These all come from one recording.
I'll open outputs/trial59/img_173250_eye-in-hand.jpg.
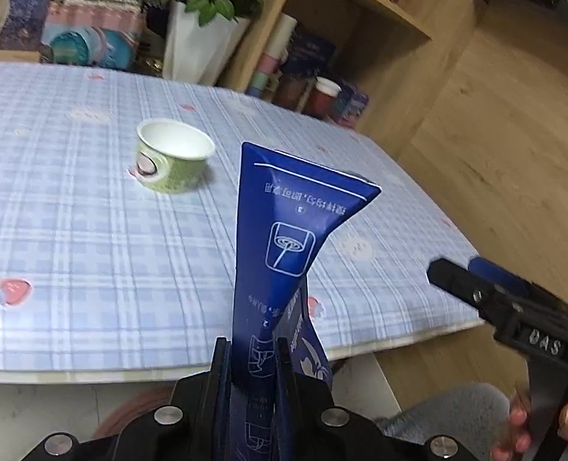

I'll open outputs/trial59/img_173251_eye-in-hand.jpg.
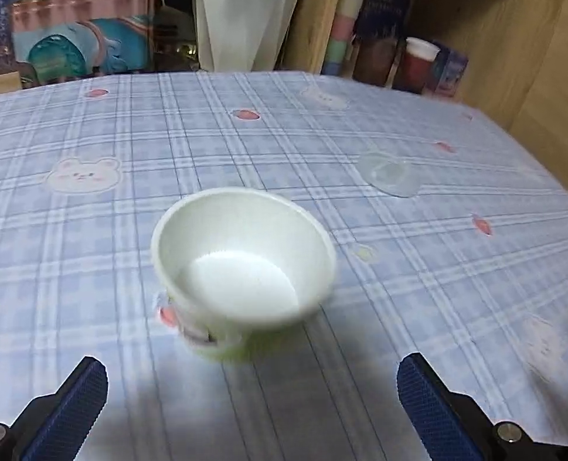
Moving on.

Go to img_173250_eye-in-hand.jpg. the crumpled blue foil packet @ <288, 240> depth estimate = 9.1 cm
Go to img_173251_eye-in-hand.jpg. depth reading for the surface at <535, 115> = 64.1 cm
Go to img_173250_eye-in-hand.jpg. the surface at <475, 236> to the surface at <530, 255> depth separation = 13.0 cm
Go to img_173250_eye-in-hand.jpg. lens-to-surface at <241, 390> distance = 11.2 cm
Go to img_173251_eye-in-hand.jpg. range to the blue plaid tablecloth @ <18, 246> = 19.4 cm
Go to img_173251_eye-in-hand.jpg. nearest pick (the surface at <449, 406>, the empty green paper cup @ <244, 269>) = the surface at <449, 406>
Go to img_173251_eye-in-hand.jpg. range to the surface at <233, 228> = 20.5 cm
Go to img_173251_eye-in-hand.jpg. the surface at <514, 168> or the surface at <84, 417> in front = the surface at <84, 417>
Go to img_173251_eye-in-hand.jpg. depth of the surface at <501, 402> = 18.8 cm
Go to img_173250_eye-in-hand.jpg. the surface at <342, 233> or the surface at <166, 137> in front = the surface at <166, 137>
